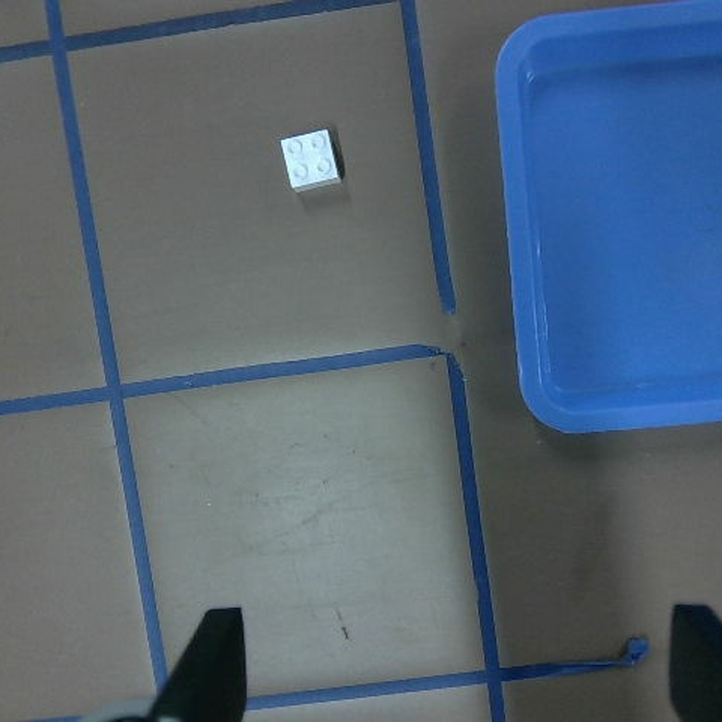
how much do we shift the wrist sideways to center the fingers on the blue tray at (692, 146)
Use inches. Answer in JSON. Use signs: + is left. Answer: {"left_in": -7.1}
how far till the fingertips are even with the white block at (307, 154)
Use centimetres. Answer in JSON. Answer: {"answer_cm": 33.0}
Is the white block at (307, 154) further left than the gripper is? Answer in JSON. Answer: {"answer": true}
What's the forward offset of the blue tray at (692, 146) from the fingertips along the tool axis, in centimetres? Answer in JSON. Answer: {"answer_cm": 32.9}
